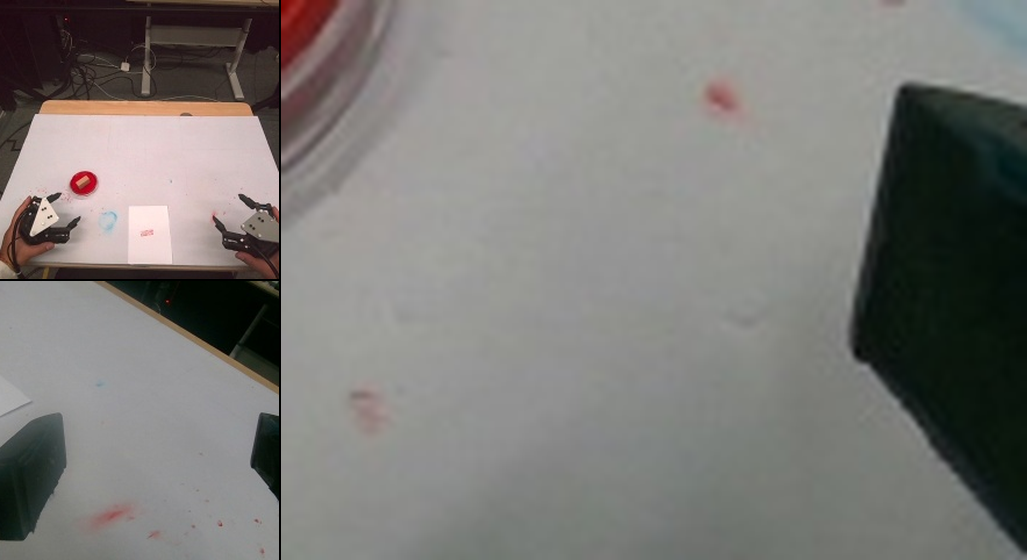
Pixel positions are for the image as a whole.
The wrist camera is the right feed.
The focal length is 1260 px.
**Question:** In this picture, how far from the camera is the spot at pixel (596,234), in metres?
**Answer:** around 0.144 metres

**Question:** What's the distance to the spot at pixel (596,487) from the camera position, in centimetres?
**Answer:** around 12.7 centimetres

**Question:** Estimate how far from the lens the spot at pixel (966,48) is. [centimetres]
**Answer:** around 15.3 centimetres

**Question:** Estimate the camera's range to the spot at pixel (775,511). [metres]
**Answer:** around 0.125 metres

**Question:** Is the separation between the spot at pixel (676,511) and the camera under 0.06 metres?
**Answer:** no

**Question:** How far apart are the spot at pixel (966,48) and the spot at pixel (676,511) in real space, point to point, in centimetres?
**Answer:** around 6.4 centimetres

